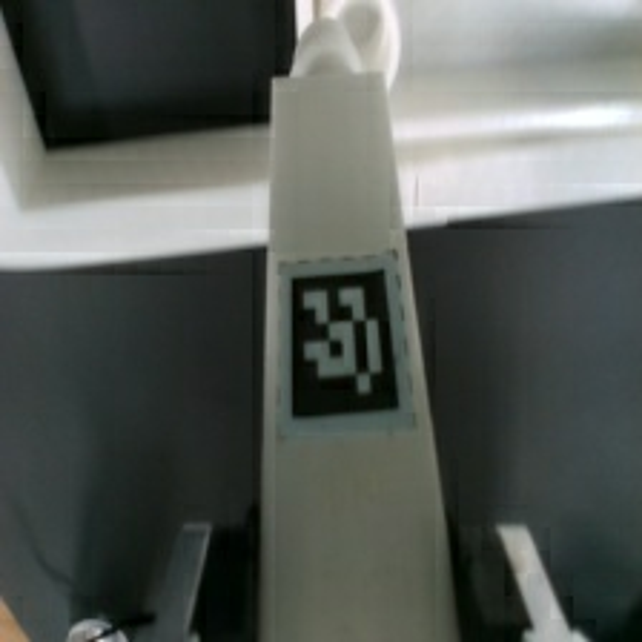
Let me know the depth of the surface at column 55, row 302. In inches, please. approximately 10.8 in
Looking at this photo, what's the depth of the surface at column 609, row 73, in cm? approximately 21.5 cm
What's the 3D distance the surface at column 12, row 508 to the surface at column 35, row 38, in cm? approximately 24.4 cm
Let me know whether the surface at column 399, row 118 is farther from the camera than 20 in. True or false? false
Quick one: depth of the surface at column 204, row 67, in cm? approximately 21.8 cm
